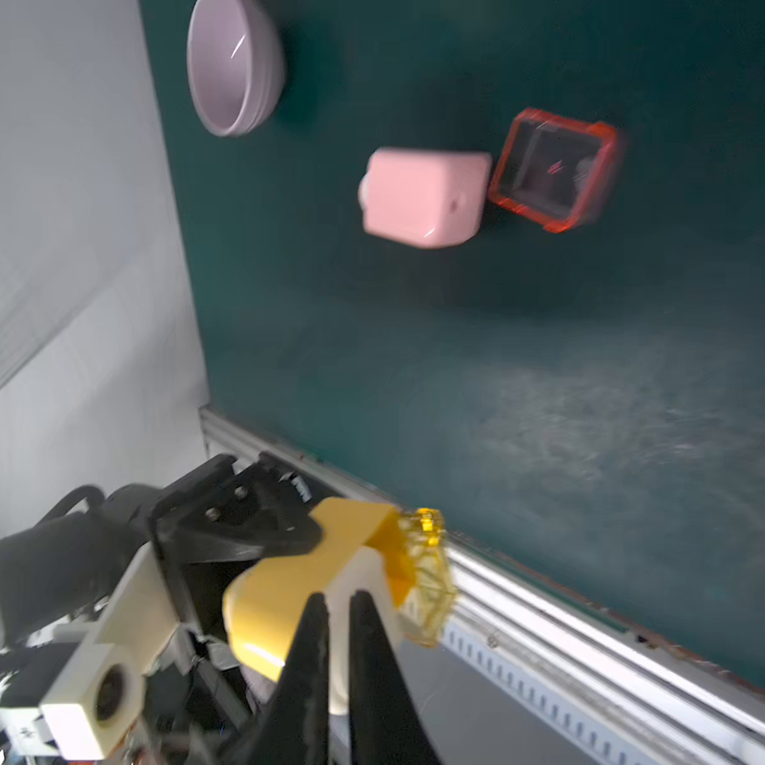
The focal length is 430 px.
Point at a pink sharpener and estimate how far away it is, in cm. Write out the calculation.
Location: (421, 189)
Edge pixels: (358, 195), (483, 202)
Apparent span = √((483 - 358)² + (202 - 195)²) = 125 px
Real span ≈ 8.7 cm
Distance from the camera = focal length × real span / apparent span = 430 × 8.7 / 125 = 29.9 cm
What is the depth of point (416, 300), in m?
0.395
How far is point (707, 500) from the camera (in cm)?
27.1
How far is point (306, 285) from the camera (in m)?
0.504
